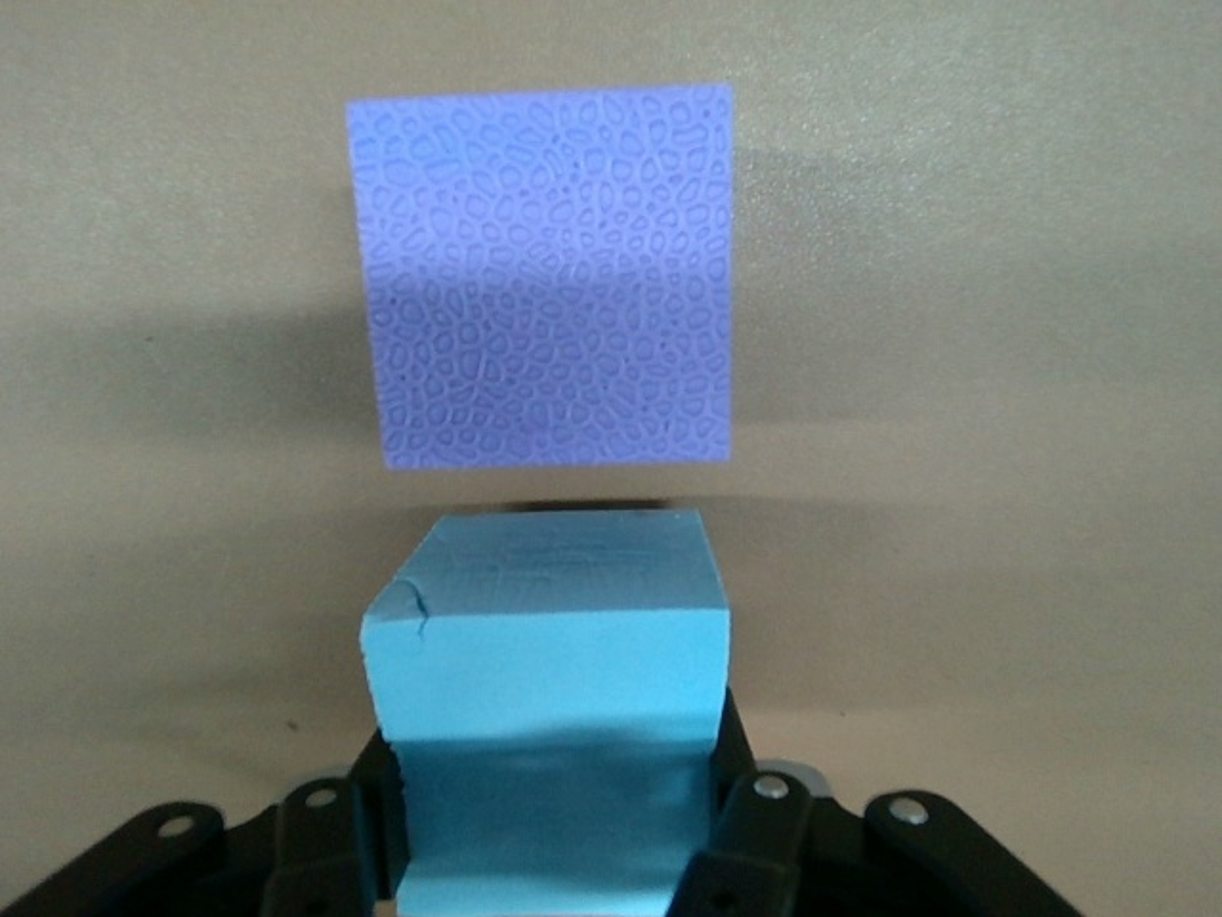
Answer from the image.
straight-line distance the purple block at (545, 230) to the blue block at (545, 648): 7 centimetres
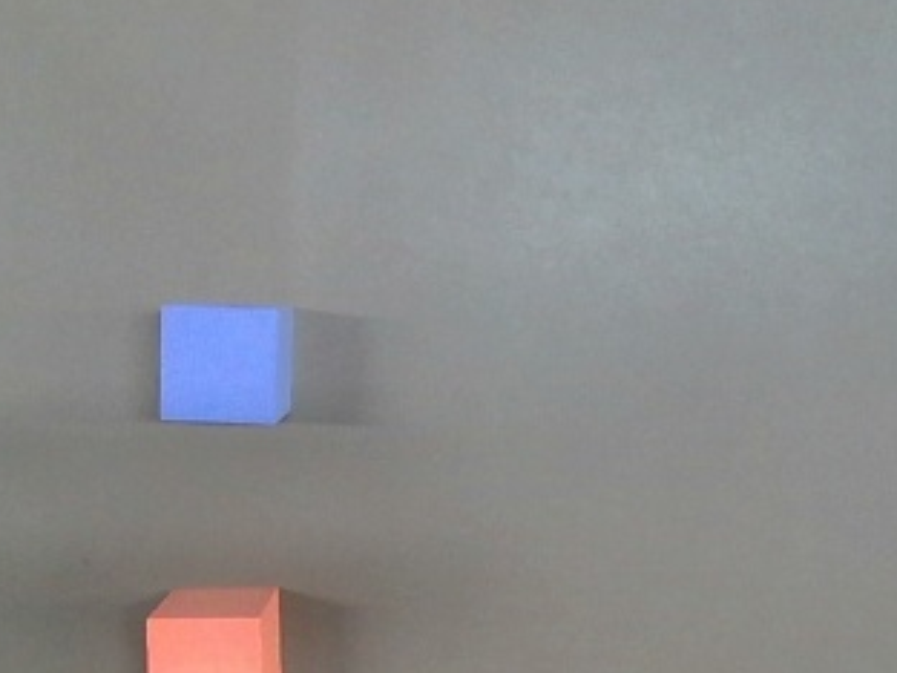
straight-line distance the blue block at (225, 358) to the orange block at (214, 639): 15 centimetres
